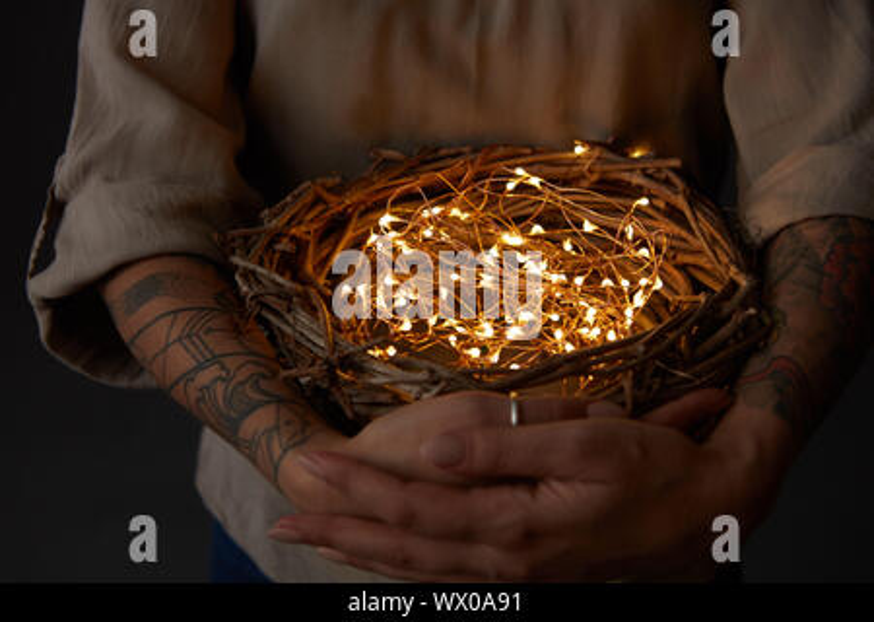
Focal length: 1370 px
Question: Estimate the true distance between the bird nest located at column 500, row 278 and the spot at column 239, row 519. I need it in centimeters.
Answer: About 16.3 centimeters apart.

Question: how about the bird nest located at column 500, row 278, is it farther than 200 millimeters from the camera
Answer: yes

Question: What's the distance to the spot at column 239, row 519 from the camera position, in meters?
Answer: Maybe 0.618 meters.

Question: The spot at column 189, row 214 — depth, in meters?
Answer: About 0.533 meters from the camera.

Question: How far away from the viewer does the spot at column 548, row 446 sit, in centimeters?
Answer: 44.2 centimeters, roughly.

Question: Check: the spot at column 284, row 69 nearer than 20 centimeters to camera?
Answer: no

